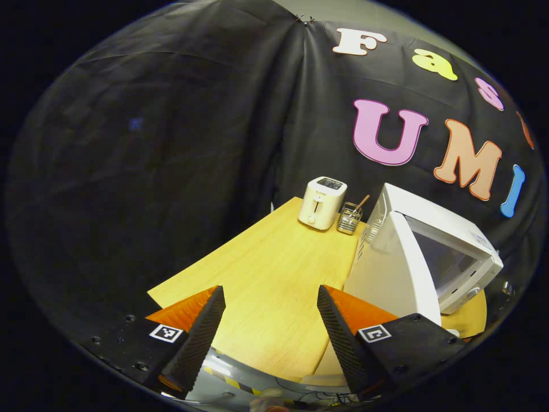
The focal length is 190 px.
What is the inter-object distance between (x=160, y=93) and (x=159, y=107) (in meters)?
0.044

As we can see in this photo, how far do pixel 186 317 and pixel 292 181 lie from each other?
2.717 ft

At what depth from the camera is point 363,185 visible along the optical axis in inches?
29.13

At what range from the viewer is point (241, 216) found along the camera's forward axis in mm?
806

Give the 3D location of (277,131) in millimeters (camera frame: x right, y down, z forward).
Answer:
(12, -371, 739)

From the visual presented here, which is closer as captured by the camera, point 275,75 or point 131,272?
point 131,272

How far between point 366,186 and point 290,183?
14.18 inches

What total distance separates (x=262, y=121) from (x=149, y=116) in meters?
0.469

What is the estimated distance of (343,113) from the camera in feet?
2.189

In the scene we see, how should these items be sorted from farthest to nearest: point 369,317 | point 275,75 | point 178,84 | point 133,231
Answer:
point 275,75, point 133,231, point 178,84, point 369,317

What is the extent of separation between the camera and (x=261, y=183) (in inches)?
33.31

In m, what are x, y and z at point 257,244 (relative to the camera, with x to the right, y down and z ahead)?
(-0.048, 0.121, 0.492)

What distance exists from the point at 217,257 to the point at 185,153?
0.319 meters

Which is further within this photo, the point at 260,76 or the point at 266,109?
the point at 266,109

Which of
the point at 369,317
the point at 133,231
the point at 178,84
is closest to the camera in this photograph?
the point at 369,317

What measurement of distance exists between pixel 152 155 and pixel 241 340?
480mm

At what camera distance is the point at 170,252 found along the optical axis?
487 mm

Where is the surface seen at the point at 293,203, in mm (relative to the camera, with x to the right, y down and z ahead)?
(83, -13, 784)

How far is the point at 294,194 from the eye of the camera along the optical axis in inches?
34.99

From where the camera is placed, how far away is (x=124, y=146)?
0.278 m

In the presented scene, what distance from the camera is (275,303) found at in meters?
0.324

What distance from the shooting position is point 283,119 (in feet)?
2.405
